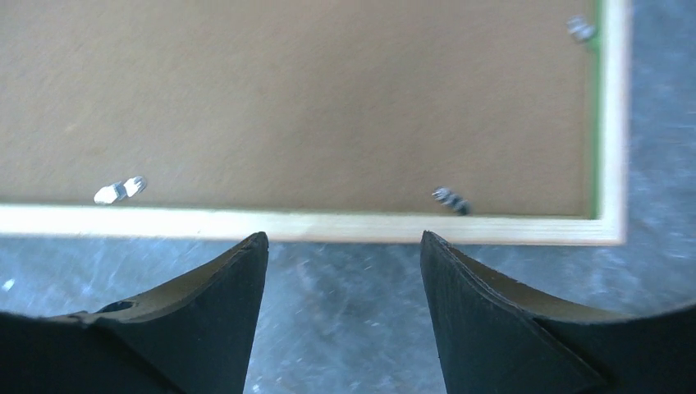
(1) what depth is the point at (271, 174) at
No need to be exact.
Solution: About 20 cm
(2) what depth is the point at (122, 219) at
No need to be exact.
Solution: About 20 cm
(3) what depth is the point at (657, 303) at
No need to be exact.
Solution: About 23 cm
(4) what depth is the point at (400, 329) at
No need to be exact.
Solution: About 21 cm
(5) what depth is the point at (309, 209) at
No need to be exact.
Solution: About 20 cm
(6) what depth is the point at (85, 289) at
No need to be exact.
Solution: About 20 cm
